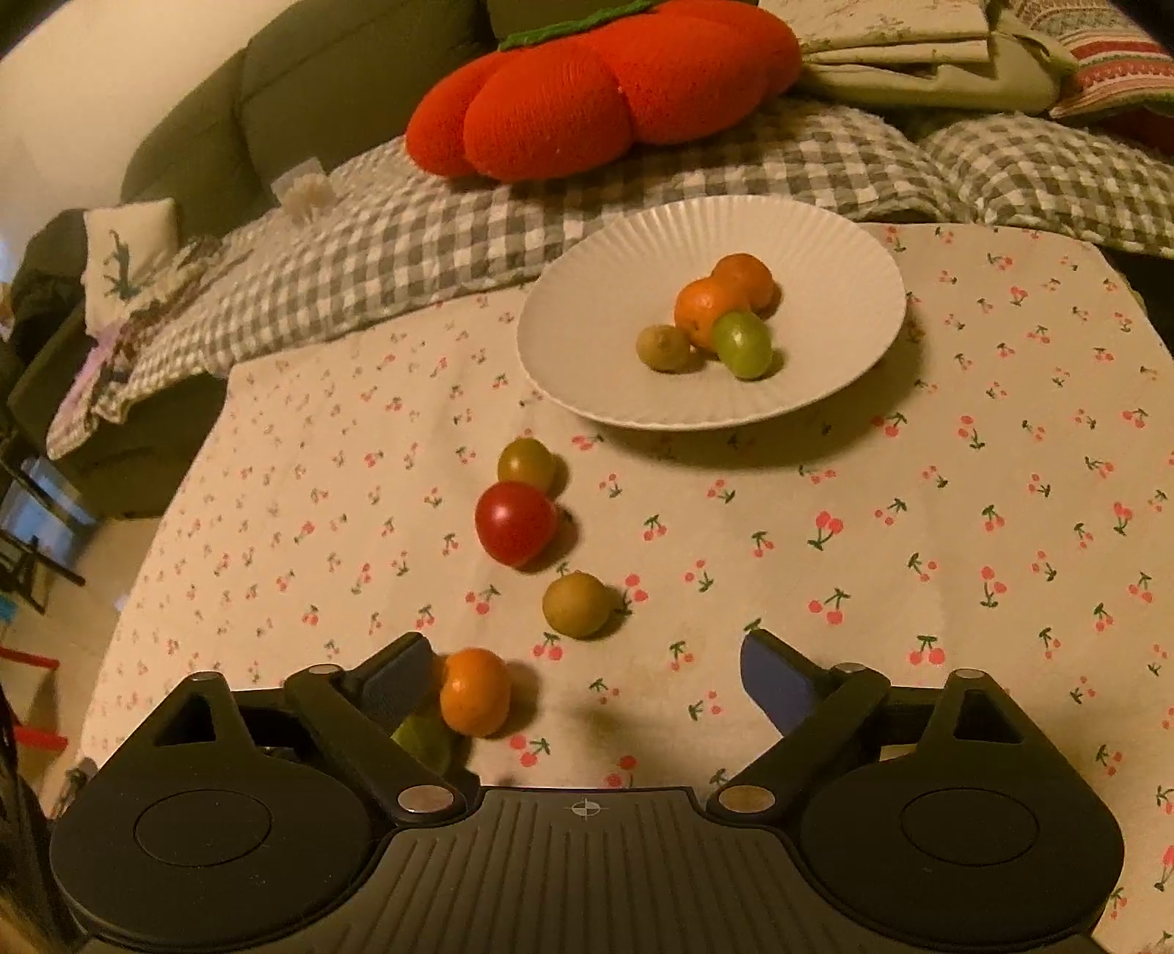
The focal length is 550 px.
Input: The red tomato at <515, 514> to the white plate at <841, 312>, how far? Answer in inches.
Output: 7.7 inches
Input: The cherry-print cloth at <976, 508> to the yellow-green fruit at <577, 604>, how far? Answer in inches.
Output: 6.9 inches
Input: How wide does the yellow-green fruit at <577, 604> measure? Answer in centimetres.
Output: 2.7 centimetres
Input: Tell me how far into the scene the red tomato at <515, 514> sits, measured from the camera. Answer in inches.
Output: 9.4 inches
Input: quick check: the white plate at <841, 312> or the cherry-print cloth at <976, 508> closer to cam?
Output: the cherry-print cloth
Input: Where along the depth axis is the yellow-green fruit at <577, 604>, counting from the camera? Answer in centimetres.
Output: 21.3 centimetres
